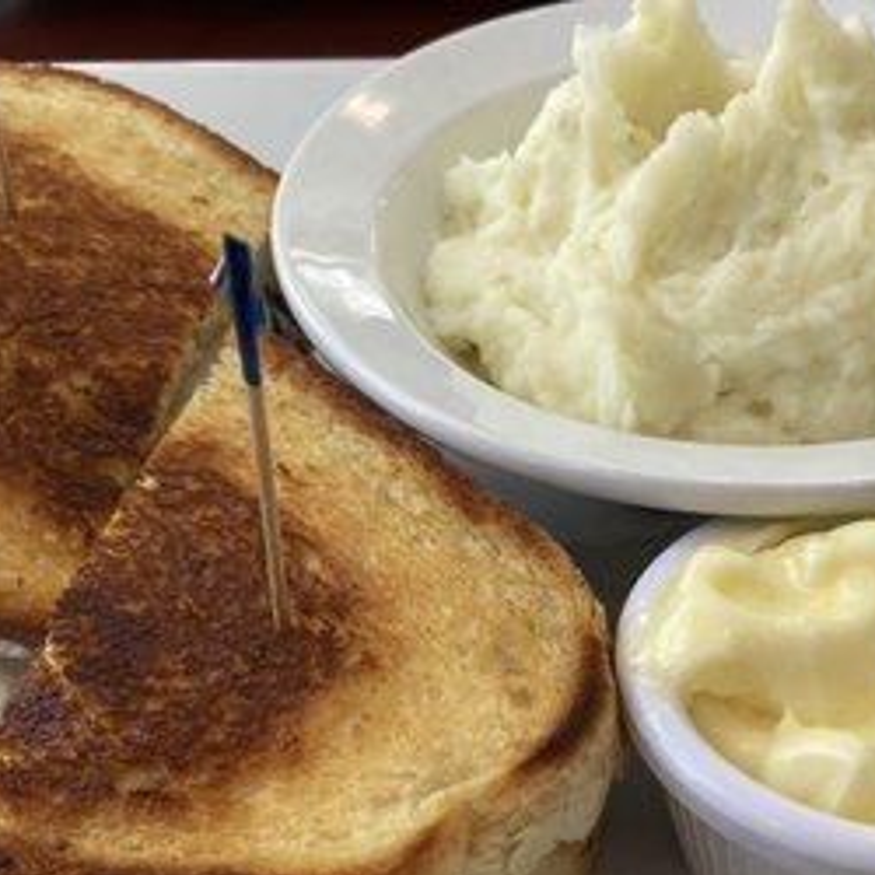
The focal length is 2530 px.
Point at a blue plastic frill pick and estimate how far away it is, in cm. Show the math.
Pixel: (253, 376)
Opposite edges: (232, 236), (281, 624)
Size in pixels = √((281 − 232)² + (624 − 236)²) = 391 px
Real size ≈ 4.7 cm
Distance = focal length × real size / size in pixels = 2530 × 4.7 / 391 = 30.4 cm
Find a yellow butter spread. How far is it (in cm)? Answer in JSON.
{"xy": [855, 656], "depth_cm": 31.7}
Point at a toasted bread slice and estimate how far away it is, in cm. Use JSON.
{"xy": [295, 733], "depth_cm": 33.0}
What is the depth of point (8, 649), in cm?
36.1
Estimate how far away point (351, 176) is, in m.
0.404
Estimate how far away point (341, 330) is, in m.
0.375
